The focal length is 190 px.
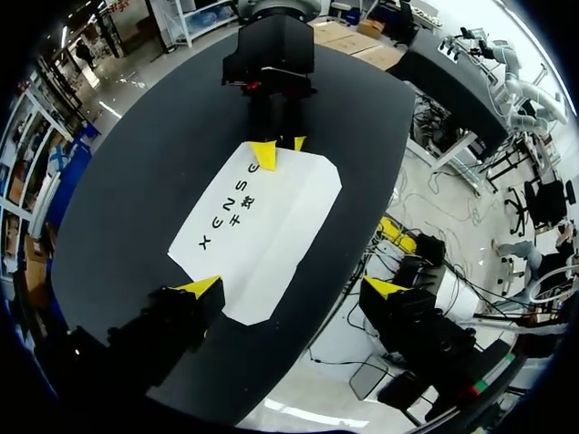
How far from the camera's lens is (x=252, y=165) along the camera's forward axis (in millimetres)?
228

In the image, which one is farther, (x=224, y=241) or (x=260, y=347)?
(x=260, y=347)

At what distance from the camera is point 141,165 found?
301 mm

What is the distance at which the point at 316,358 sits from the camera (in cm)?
78.1

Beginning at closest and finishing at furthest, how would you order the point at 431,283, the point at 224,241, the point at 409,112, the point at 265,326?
the point at 224,241 → the point at 265,326 → the point at 409,112 → the point at 431,283

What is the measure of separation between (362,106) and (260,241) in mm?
362

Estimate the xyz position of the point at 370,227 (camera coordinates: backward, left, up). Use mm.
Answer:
(-280, -125, -17)

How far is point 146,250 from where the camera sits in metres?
0.259

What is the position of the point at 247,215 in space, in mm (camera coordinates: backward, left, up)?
(-196, 43, 1)

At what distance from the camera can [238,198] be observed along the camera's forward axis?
8.34 inches

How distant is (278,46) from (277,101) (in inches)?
2.64

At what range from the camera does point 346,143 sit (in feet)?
1.039

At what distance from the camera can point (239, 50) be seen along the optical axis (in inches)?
5.50

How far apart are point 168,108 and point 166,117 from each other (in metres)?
0.035

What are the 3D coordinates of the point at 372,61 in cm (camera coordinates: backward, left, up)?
(-78.9, -49.5, 92.5)

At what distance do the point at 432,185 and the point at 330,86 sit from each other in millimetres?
1289

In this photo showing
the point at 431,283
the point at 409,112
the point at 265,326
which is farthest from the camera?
the point at 431,283

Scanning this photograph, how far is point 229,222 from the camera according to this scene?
0.660 ft

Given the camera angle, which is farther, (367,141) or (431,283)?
(431,283)

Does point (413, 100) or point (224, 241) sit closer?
point (224, 241)

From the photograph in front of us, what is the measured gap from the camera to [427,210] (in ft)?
3.642

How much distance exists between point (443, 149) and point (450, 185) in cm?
30.4

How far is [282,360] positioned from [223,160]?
331 millimetres
